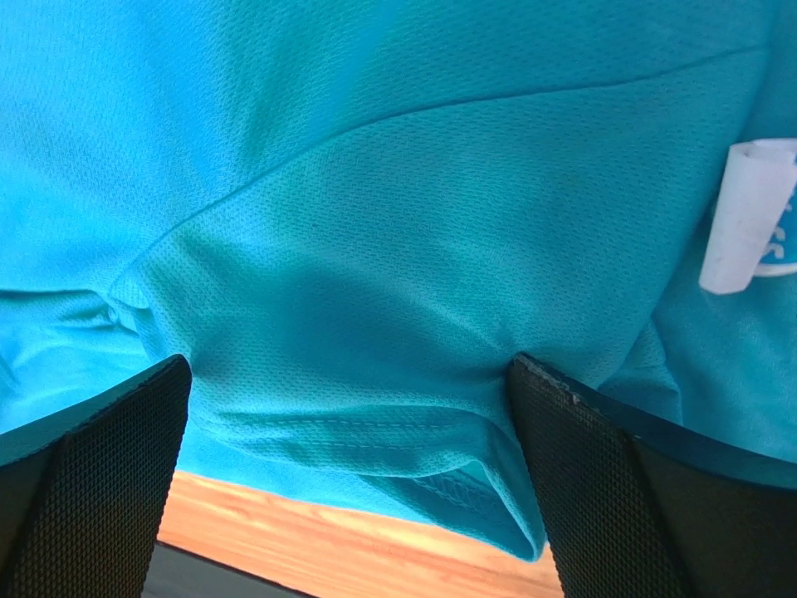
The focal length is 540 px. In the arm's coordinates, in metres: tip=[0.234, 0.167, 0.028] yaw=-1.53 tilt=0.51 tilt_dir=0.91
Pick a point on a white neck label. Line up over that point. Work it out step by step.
White neck label: at (760, 218)
Going straight down, the gripper lands at: (356, 354)
Gap right in the picture ≈ 0.084 m
Gap up in the picture ≈ 0.050 m
Picture right, in the arm's axes = (cos(yaw), sin(yaw)) = (cos(-1.53), sin(-1.53)) = (0.041, -0.999)
Picture up, in the arm's axes = (-sin(yaw), cos(yaw)) = (0.999, 0.041)
Move = gap right × picture right + gap up × picture up = 0.084 × (0.041, -0.999) + 0.050 × (0.999, 0.041) = (0.053, -0.082) m
Target = tip + move = (0.234, 0.167) + (0.053, -0.082) = (0.287, 0.085) m
Length of the move = √(0.053² + (-0.082)²) = 0.098 m
Lined up to begin with (within 0.02 m)? 0.098 ≥ 0.02, so no
